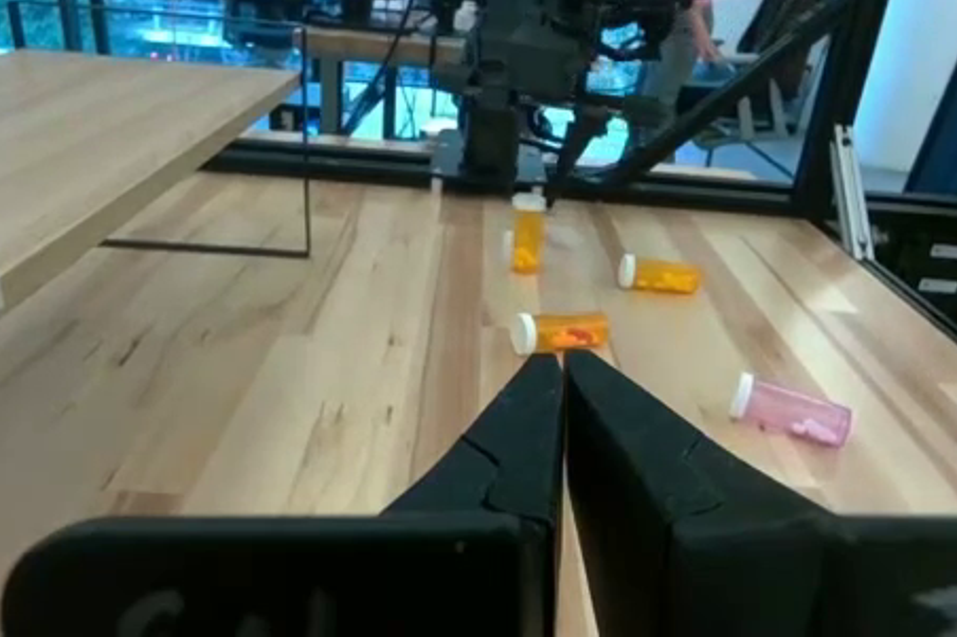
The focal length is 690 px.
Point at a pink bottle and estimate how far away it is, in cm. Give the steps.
Position in the image: (769, 405)
Edge pixels: (736, 394), (848, 433)
Apparent span = √((848 − 736)² + (433 − 394)²) = 119 px
Actual span ≈ 6.5 cm
Depth = focal length × actual span ÷ apparent span = 690 × 6.5 ÷ 119 = 37.7 cm
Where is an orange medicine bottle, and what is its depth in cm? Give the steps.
Position in the image: (524, 238)
Edge pixels: (525, 193), (525, 274)
Apparent span = 274 − 193 = 81 px
Actual span ≈ 6.7 cm
Depth = focal length × actual span ÷ apparent span = 690 × 6.7 ÷ 81 = 57.1 cm
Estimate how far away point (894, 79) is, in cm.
345.6
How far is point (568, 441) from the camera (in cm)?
8.8
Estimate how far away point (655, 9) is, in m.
0.479
